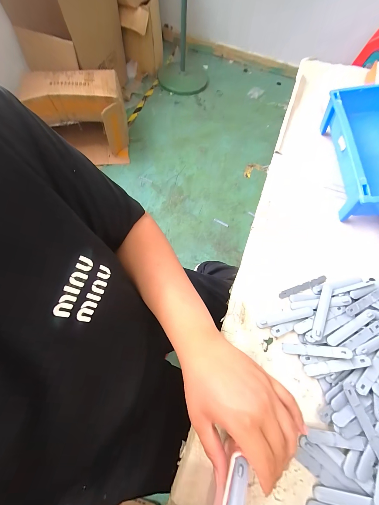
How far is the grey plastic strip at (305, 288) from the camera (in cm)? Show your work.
Edges: (278, 296), (326, 278)
Actual size ≈ 8.7 cm
Apparent size = √((326 − 278)² + (296 − 278)²) = 51 px
Focal length ≈ 210 px
Depth = focal length × actual size / apparent size = 210 × 8.7 / 51 = 35.8 cm
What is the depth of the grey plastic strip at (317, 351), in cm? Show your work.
Edges: (282, 348), (352, 354)
Actual size ≈ 10.8 cm
Apparent size = √((352 − 282)² + (354 − 348)²) = 70 px
Depth = focal length × actual size / apparent size = 210 × 10.8 / 70 = 32.4 cm
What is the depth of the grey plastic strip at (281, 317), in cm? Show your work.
Edges: (256, 324), (313, 309)
Actual size ≈ 9.5 cm
Apparent size = √((313 − 256)² + (324 − 309)²) = 59 px
Depth = focal length × actual size / apparent size = 210 × 9.5 / 59 = 33.8 cm
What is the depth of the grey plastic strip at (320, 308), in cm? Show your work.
Edges: (328, 283), (315, 340)
Actual size ≈ 9.6 cm
Apparent size = √((328 − 315)² + (340 − 283)²) = 58 px
Depth = focal length × actual size / apparent size = 210 × 9.6 / 58 = 34.8 cm
